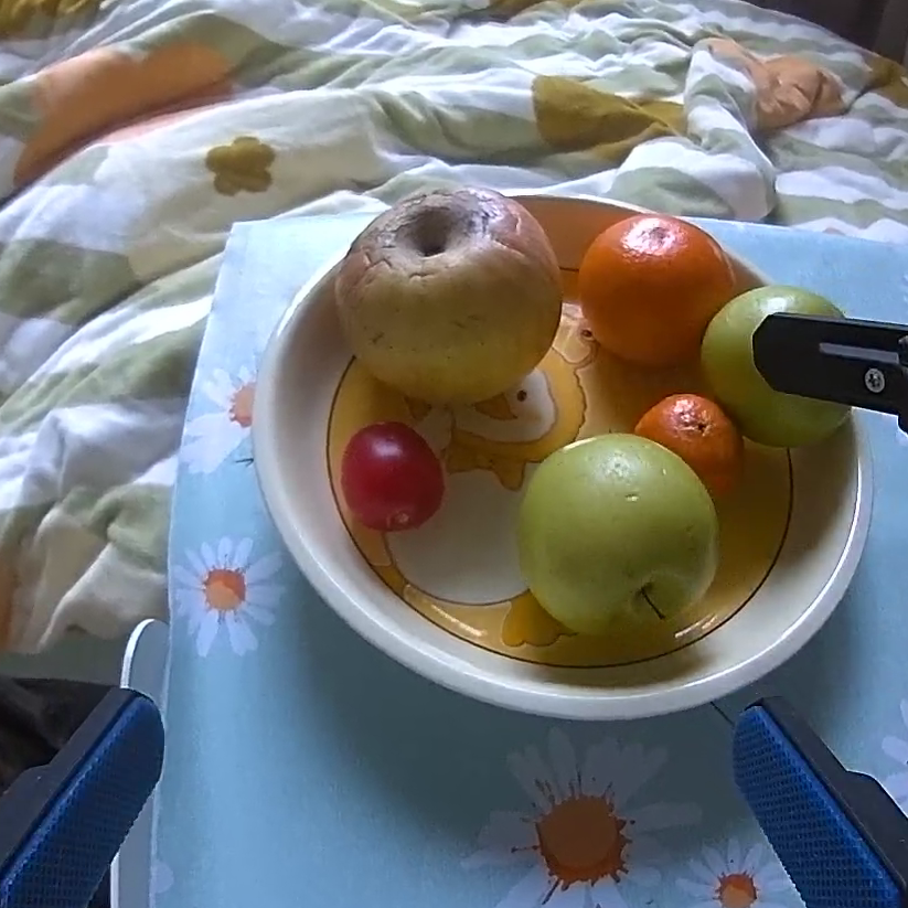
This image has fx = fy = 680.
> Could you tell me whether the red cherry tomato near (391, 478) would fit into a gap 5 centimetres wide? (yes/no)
Yes.
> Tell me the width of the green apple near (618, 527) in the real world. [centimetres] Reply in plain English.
A grasp on the green apple near (618, 527) requires a jaw opening of about 5.2 centimetres.
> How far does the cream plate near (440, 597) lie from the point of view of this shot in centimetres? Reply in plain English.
Measured from the camera, the cream plate near (440, 597) is 19.9 centimetres away.
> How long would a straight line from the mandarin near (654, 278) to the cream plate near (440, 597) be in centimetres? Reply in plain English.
Between the mandarin near (654, 278) and the cream plate near (440, 597), the distance is 12.4 centimetres.
